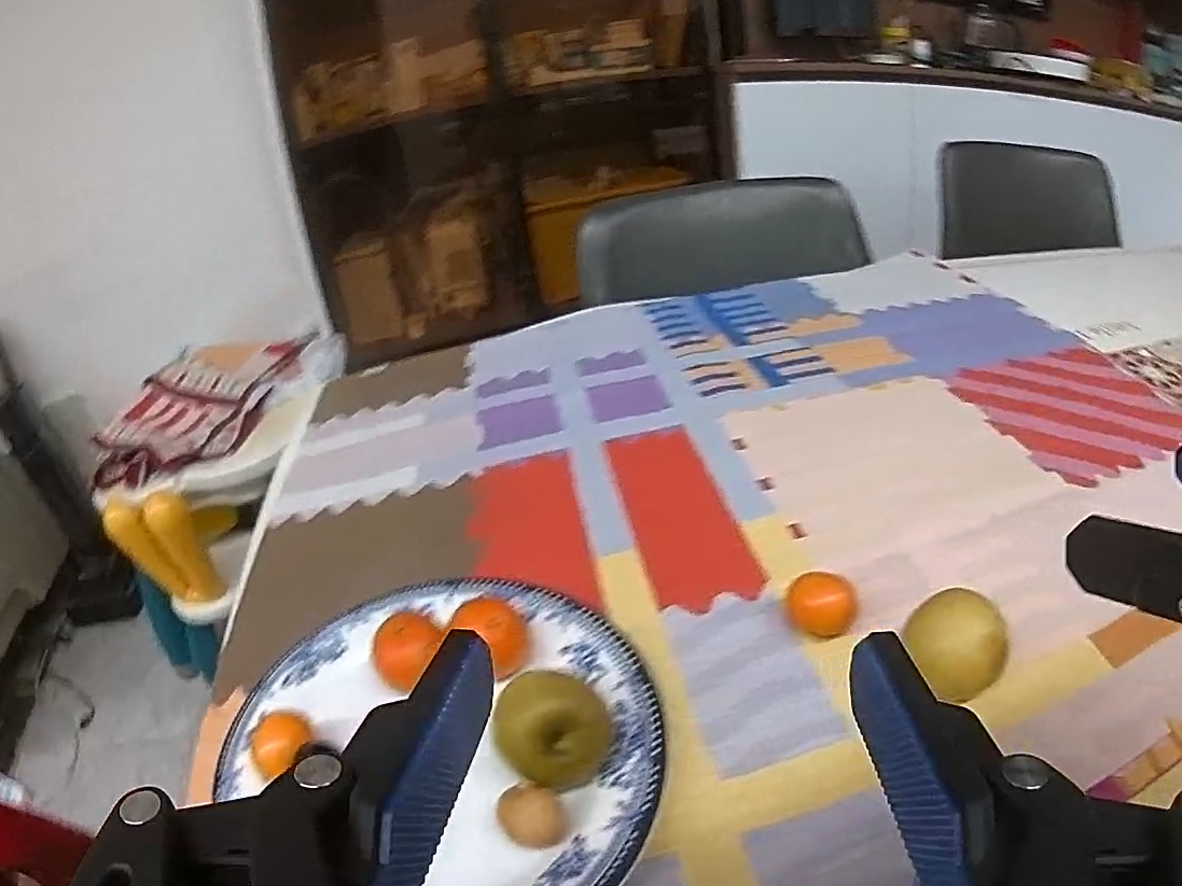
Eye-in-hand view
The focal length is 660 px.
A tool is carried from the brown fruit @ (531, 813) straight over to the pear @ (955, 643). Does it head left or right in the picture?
right
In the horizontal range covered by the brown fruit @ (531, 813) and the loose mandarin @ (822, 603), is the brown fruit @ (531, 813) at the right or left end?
left
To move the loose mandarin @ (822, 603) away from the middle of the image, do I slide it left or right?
right
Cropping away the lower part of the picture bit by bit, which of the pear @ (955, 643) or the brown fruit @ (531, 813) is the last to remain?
the pear
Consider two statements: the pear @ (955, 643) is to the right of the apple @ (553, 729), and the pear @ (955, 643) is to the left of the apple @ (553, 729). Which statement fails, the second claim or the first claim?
the second claim
